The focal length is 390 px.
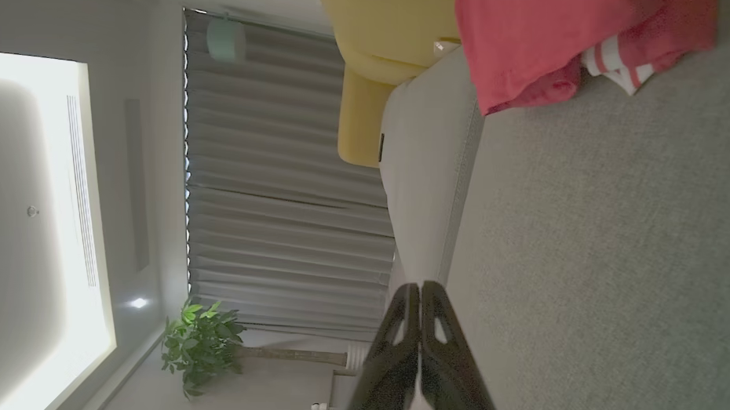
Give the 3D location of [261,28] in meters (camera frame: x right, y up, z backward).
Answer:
(-0.868, 1.498, -3.694)

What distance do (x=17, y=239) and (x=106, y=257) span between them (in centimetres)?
96.1

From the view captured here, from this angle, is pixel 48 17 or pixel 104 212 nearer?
pixel 48 17

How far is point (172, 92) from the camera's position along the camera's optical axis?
12.290 ft

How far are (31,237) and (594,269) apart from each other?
3.132m

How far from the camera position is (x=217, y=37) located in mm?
3123

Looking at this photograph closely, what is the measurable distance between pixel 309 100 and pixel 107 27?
4.989ft

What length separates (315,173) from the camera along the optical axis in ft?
13.003

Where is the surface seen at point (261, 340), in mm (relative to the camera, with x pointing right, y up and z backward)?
(-1108, -1456, -4136)

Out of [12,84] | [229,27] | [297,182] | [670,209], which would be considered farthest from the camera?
[297,182]

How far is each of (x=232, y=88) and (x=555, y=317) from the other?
397.4cm

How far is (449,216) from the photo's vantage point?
2.131ft

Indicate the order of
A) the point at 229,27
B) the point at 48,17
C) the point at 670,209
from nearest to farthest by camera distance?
the point at 670,209 < the point at 48,17 < the point at 229,27

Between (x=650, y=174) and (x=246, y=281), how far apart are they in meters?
4.386

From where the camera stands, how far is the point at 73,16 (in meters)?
2.817

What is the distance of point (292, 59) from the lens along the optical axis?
12.289ft

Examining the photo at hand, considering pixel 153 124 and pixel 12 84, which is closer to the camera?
pixel 12 84

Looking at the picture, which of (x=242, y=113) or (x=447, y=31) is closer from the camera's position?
(x=447, y=31)

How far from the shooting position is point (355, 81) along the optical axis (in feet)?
9.318

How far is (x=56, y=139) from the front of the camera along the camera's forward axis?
268.2 cm

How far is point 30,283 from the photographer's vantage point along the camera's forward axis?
2494 mm

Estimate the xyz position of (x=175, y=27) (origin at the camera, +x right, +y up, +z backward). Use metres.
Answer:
(-1.555, 1.459, -3.631)

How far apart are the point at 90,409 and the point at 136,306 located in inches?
40.33
